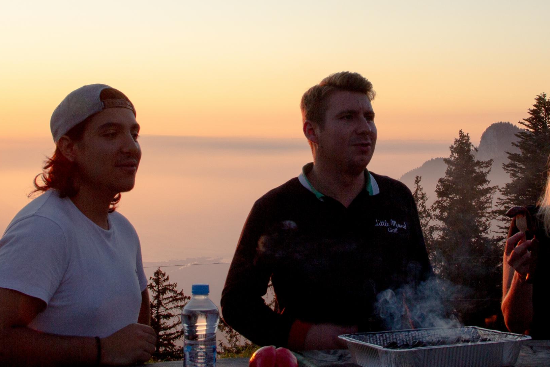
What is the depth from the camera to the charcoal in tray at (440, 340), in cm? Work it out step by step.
Opposite edges: (382, 346), (481, 336)
Physical size across the line of sight ≈ 35.4 cm
Size in the image = √((481 - 382)² + (346 - 336)²) = 100 px
Focal length ≈ 700 px
Distance = focal length × physical size / size in the image = 700 × 35.4 / 100 = 247.8 cm
